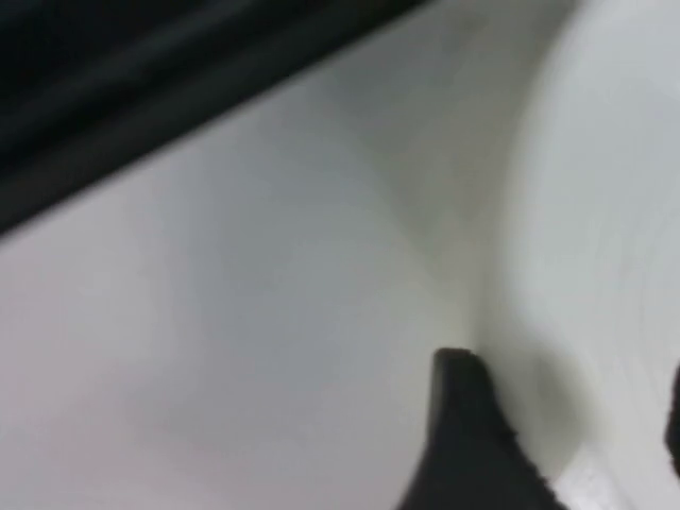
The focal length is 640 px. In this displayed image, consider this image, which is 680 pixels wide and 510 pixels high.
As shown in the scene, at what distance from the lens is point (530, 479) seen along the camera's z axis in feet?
0.232

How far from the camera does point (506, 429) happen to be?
0.275 ft

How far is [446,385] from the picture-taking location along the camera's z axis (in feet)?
0.317

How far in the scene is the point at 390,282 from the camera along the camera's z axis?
155 millimetres

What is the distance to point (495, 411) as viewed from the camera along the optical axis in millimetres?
89

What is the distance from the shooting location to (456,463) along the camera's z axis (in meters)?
0.074

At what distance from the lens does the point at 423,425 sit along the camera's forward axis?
0.156 m

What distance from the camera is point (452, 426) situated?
84 mm

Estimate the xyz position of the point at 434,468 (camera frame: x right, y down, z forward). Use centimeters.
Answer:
(1.0, 2.3, 7.3)

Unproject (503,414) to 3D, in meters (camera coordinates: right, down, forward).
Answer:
(0.021, 0.021, 0.087)

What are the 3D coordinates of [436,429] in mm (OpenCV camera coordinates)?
(12, 22, 83)

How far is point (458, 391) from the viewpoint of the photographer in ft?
0.308
